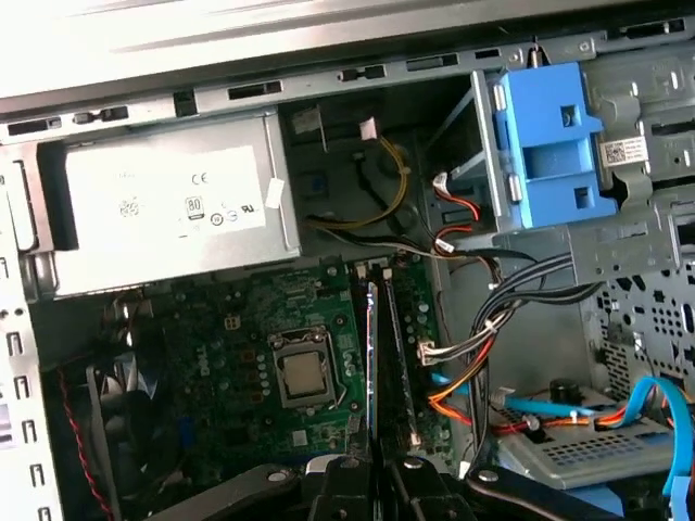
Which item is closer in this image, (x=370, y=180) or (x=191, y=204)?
(x=191, y=204)

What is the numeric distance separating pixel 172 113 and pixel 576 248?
22.1cm

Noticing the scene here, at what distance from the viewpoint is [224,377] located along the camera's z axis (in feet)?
1.210

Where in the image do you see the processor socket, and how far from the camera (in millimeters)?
(302, 375), 366 millimeters

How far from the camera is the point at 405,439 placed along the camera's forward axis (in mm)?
362

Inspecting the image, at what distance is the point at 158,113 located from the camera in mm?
216

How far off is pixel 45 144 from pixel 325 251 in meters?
0.218

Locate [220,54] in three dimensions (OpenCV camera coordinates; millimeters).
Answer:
(-62, -104, 211)

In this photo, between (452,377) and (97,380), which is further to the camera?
(452,377)

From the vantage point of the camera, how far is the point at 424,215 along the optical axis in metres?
0.382

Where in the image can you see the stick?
[371, 359]

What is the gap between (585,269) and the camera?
0.747 ft

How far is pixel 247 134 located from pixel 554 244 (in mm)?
227

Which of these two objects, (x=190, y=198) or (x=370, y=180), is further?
(x=370, y=180)

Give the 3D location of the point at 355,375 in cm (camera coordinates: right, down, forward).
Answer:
(0.8, 9.4, 37.3)

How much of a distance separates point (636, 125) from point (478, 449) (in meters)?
0.231

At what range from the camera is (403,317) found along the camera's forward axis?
366mm

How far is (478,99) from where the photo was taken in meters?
0.224

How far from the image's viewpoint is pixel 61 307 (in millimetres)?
239
